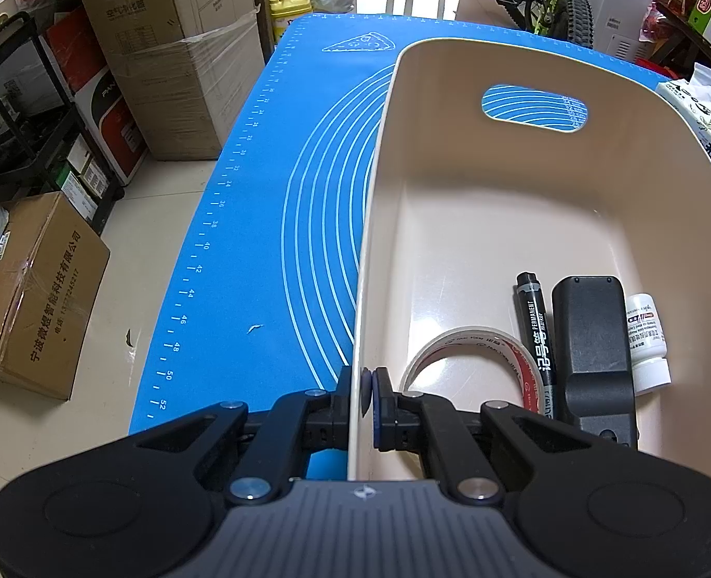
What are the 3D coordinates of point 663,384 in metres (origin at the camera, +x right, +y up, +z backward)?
(0.190, -0.060, -0.178)

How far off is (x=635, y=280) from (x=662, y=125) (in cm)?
11.6

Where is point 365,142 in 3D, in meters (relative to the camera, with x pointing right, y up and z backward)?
(0.008, 0.125, -0.313)

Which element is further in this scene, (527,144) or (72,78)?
(72,78)

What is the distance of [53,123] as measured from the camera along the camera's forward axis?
0.620 meters

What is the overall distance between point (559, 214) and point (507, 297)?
9.3 cm

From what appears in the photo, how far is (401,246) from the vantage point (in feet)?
0.828

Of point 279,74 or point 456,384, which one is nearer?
point 456,384

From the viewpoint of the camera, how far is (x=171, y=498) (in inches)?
2.08

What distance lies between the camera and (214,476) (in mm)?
68

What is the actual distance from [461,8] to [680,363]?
193.3cm

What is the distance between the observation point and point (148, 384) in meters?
0.219

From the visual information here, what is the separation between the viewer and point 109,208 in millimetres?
873

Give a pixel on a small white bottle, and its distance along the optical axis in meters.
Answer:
(646, 344), 0.186 meters

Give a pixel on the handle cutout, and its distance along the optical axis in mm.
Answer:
[534, 110], 338 mm

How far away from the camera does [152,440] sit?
0.231ft

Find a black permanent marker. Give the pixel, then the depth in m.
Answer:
[537,338], 0.209 m

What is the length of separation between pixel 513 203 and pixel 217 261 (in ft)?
0.734

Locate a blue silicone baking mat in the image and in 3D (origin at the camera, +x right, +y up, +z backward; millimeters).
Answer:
(272, 203), at (-63, 64, -283)

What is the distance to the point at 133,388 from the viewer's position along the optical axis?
2.180ft

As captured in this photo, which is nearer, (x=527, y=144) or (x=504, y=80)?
(x=504, y=80)
